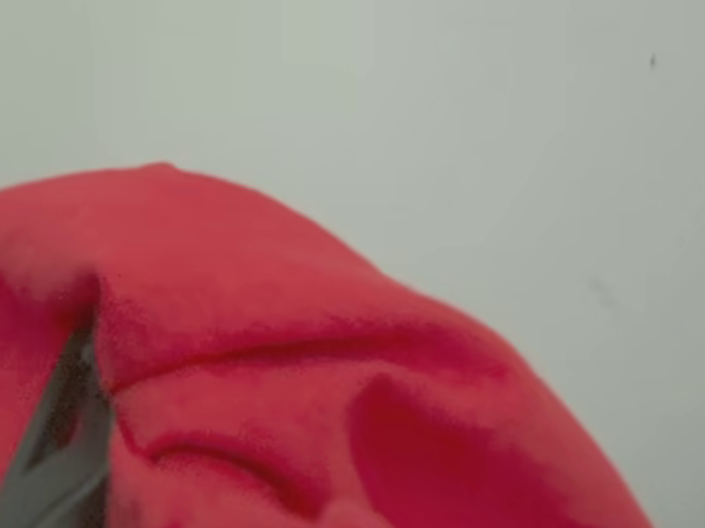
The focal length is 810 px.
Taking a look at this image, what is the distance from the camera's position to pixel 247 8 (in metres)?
0.598

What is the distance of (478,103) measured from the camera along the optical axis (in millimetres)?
601

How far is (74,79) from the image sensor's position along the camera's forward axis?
2.058 feet

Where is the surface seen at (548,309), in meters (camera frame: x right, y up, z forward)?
(0.138, -0.034, 0.636)

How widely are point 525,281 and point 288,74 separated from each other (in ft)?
0.761

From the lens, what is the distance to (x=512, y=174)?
24.10 inches

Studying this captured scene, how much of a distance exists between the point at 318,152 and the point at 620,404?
0.292m

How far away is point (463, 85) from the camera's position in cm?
59.8

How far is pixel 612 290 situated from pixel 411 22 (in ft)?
0.781

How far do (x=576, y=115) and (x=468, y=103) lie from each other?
0.230 ft

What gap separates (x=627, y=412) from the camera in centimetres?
65.2

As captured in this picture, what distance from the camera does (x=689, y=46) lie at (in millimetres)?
577

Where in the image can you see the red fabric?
(345,463)

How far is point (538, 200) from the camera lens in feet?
2.018

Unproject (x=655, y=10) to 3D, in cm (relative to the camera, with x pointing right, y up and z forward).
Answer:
(18.7, 16.1, 57.3)
